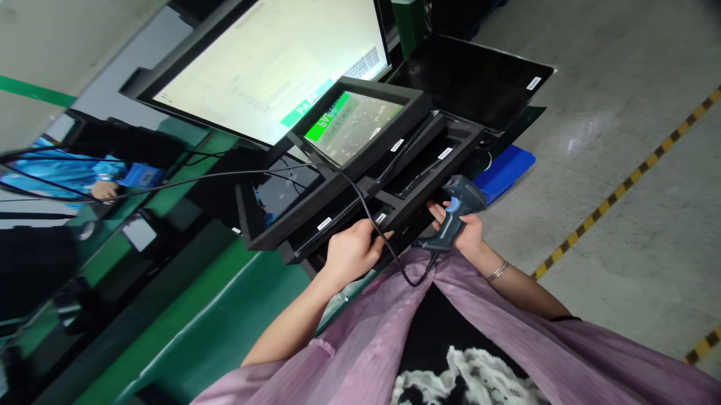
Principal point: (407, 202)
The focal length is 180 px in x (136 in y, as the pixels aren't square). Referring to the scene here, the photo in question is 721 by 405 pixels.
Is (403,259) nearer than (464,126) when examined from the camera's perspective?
No

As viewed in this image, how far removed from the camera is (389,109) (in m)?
0.302

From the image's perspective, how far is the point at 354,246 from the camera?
0.743 ft

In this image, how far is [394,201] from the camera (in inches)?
11.41

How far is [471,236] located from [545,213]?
114.9cm

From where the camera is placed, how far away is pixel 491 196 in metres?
0.808

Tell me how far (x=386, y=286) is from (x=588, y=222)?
1.433 metres

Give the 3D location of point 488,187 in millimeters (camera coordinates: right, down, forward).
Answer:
(352, -87, 779)

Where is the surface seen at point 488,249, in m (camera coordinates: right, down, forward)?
(0.150, 0.113, 0.329)

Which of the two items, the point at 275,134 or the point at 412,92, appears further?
the point at 275,134

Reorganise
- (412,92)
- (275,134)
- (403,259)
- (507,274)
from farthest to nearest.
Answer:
(403,259) → (275,134) → (507,274) → (412,92)

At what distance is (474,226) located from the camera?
0.326 meters

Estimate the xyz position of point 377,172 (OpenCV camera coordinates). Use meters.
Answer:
(-0.052, -0.067, 0.306)

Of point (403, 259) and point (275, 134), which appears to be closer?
point (275, 134)

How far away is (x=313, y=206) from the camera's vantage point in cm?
29.8

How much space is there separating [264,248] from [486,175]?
0.782 metres

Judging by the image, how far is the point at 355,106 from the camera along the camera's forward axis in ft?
1.488

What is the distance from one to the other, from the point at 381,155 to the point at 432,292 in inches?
11.76

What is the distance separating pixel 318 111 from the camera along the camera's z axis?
0.424 metres

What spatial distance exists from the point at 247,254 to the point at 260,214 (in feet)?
1.605

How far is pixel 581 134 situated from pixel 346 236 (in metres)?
1.642

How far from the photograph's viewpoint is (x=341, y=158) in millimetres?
313

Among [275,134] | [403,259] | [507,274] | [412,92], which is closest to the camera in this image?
[412,92]
